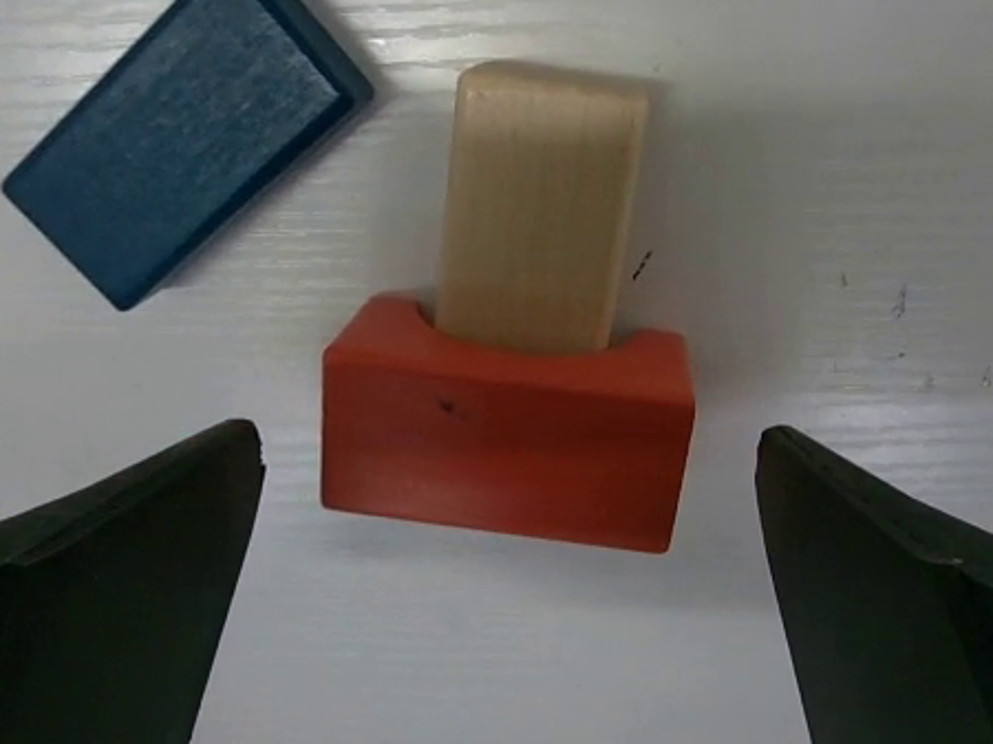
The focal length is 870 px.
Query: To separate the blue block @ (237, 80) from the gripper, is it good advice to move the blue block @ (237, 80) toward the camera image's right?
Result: No.
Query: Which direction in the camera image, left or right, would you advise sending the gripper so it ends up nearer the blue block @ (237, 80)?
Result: Left.
